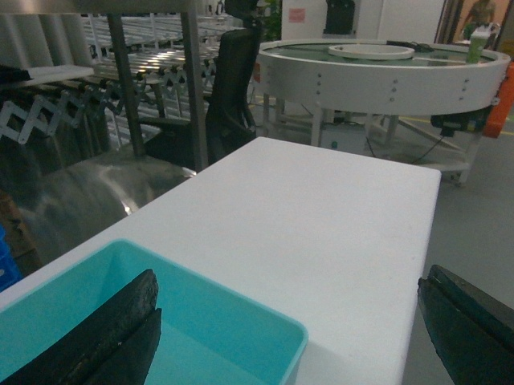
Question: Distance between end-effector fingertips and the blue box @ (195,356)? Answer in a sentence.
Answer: The fingertips are 28.3cm from the blue box @ (195,356).

